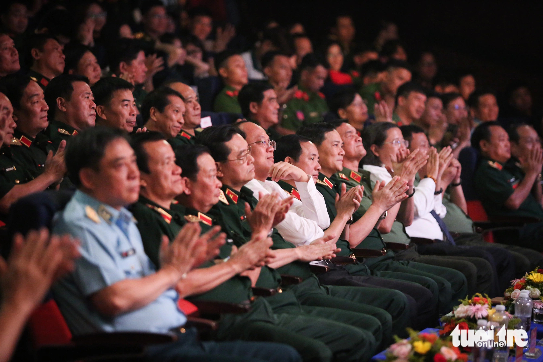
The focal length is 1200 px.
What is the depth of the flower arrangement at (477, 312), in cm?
547.7
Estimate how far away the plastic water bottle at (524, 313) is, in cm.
589.1
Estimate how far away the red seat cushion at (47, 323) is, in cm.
385.4
